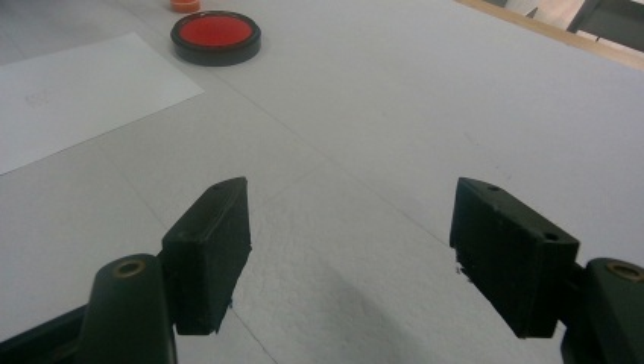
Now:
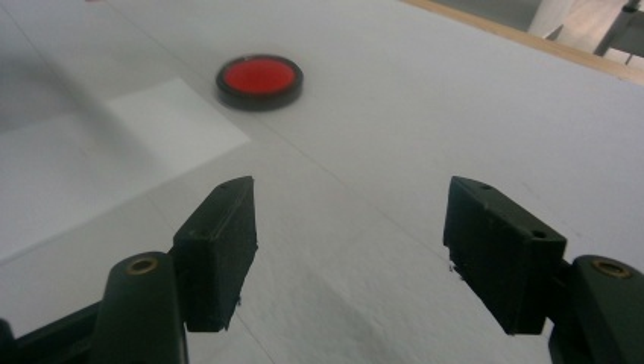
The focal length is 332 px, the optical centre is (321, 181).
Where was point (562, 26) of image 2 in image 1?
[537, 8]
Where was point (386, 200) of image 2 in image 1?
[332, 146]
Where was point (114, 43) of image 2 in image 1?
out of view
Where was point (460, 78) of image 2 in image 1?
[417, 39]
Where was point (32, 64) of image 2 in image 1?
out of view
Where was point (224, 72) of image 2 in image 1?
[179, 26]
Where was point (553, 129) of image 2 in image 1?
[499, 87]
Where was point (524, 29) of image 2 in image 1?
[501, 5]
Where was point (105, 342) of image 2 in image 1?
on the gripper
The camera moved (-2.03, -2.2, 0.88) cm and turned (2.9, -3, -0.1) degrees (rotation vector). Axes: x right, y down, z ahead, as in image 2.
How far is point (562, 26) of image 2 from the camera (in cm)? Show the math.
In image 1: (537, 8)
Lens distortion: small
Without the rotation = (537, 8) rotated by (-2.9, 3, 0.1) degrees = (557, 23)
Parallax in x = 557 − 562 = -5 px, too small to triangulate
Depth ≈ 191.2 cm
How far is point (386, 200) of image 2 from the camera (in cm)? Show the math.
In image 1: (332, 146)
Lens distortion: small
Without the rotation = (332, 146) rotated by (-2.9, 3, 0.1) degrees = (349, 163)
Parallax in x = 349 − 386 = -37 px
Pixels from centre = 349 − 321 = 28 px
Depth = (focal length × move right − pixels from centre × move ahead) / parallax = (332 × (-2.03) − 28 × 0.88) / (-37) = (-673.96 − 24.64) / (-37) = -698.6 / (-37) = 18.9 cm
